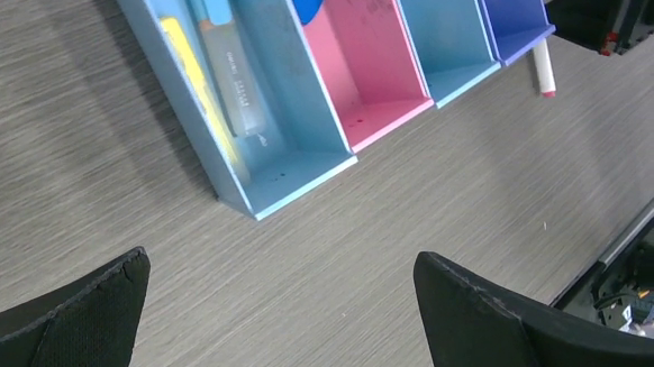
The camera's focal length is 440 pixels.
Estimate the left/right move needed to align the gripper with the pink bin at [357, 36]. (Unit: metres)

My estimate is 0.051 m to the right.

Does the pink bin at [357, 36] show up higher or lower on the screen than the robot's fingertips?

The pink bin at [357, 36] is higher in the photo.

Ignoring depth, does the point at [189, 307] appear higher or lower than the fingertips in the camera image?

In the camera image, the point at [189, 307] appears lower than the fingertips.

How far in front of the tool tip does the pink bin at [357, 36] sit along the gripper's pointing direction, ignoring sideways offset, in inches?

I'd say 8.5 in.

